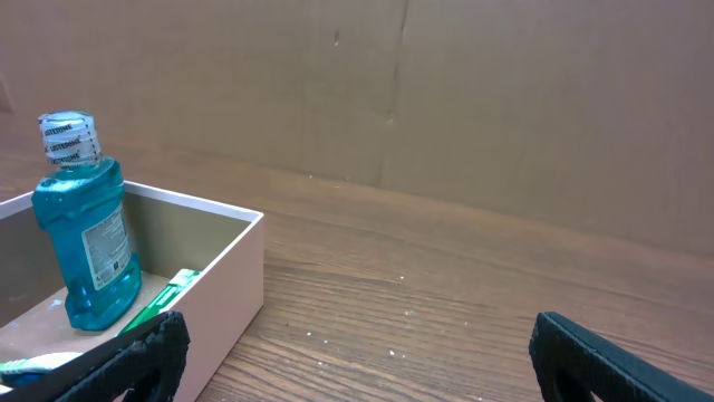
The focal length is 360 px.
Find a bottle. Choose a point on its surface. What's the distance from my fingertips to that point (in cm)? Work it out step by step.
Where the fingertips would meet: at (353, 332), depth ~ 9.5 cm
Bottle: at (78, 195), depth ~ 25.5 cm
Forward = object depth - fingertip depth = 25.5 - 9.5 = 16.0 cm
Right of the fingertips ~ -19.5 cm
Down from the fingertips ~ -3.7 cm
Distance = sqrt(forward**2 + right**2 + down**2) = sqrt(16.0**2 + (-19.5)**2 + (-3.7)**2) = 25.5 cm
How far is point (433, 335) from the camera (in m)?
0.343
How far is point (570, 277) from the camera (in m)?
0.456
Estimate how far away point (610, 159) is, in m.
0.529
